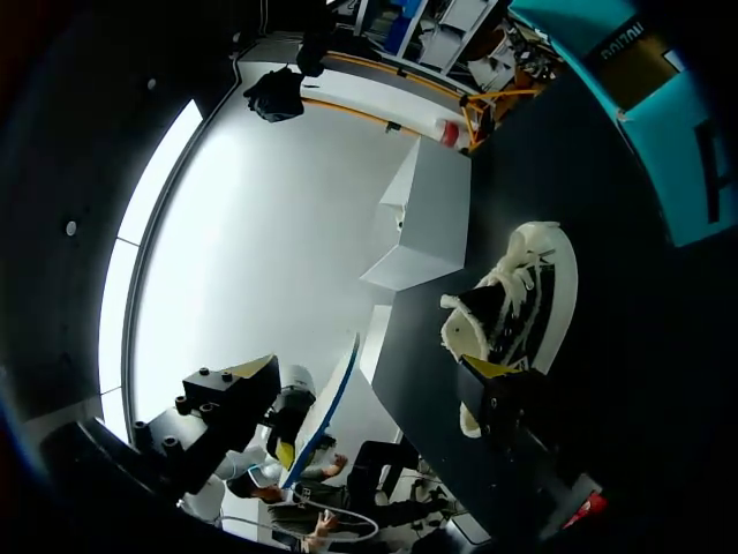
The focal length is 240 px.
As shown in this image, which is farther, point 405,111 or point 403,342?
point 405,111

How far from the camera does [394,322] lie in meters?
0.749

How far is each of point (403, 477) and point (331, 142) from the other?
2.768 m

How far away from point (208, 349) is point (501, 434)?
186.4cm

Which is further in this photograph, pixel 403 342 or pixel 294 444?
pixel 403 342

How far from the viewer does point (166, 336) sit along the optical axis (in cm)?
133.0

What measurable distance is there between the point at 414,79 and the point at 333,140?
0.863 m

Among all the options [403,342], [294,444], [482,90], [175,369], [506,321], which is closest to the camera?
[506,321]

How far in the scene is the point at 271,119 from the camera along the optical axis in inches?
48.81

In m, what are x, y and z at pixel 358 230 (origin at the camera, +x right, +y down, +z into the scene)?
(-0.085, -0.317, 1.702)

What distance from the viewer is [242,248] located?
1.543 metres

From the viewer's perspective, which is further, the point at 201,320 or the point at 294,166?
the point at 294,166

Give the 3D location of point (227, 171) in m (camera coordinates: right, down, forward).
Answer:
(-1.141, -0.831, 1.580)

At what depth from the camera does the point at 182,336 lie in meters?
1.366

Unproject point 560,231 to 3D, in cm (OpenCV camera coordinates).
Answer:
(20.9, -4.8, 20.2)

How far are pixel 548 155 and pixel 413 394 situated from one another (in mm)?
521

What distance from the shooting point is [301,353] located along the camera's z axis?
1.556m

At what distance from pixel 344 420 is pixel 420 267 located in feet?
5.138

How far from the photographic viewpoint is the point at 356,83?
1.660 meters

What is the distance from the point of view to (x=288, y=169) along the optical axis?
5.433 feet

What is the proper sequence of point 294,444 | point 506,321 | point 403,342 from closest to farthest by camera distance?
point 506,321 < point 294,444 < point 403,342

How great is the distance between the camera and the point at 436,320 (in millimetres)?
495

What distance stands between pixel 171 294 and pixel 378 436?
1.956 meters
